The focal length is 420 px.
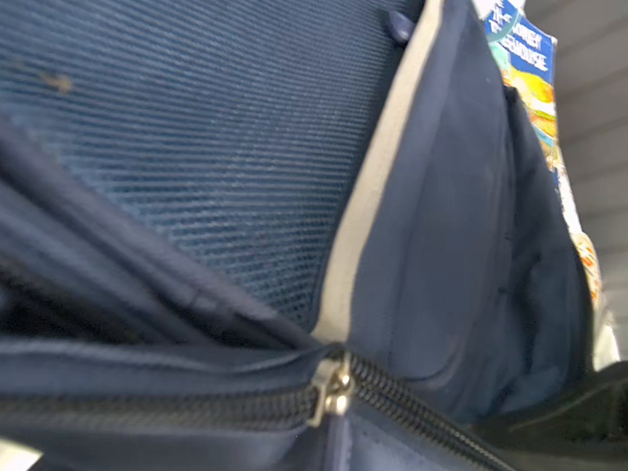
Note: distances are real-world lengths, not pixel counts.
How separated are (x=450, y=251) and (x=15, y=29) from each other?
12.2cm

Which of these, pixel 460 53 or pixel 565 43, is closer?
pixel 460 53

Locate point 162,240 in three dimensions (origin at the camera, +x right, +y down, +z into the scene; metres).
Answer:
(-0.026, 0.001, 0.073)

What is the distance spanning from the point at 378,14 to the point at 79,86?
0.122 m

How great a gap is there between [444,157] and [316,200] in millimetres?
69

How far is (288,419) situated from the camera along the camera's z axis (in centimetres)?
7.4

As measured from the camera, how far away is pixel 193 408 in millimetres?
71

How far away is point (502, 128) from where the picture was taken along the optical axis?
187 mm

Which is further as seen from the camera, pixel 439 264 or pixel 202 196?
pixel 439 264

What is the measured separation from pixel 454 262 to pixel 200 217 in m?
0.094

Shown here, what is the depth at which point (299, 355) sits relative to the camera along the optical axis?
0.077 metres

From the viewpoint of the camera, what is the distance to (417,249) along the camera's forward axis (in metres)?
0.130

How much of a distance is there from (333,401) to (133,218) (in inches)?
1.81

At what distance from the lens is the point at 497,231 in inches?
6.60

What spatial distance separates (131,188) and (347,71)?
8.8 centimetres

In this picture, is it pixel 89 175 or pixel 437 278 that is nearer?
pixel 89 175

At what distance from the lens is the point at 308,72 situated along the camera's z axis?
12.2 cm

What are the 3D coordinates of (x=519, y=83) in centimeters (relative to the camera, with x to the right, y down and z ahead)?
(20.8, -14.1, 43.5)

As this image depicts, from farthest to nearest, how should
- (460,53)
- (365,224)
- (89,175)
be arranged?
1. (460,53)
2. (365,224)
3. (89,175)

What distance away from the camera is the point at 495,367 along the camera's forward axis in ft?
0.508

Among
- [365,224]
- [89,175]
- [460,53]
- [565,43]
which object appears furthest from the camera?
[565,43]

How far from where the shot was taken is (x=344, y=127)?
5.00 inches

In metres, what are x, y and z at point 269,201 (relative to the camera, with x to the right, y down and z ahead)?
(-0.010, -0.006, 0.095)
